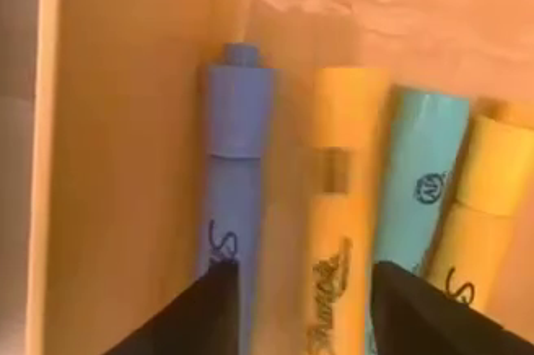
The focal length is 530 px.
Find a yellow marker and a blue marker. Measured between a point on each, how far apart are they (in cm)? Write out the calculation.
Yellow marker: pixel (352, 88), depth ≈ 13.1 cm
Blue marker: pixel (240, 85), depth ≈ 13.2 cm
Difference across the image ≈ 2.8 cm
Depth difference = 13.2 − 13.1 = 0.1 cm
Straight-line distance = √(difference across the image² + depth difference²) = √(2.8² + 0.1²) = 2.8 cm
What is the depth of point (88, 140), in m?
0.086
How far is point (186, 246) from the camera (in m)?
0.148
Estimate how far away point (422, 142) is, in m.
0.130
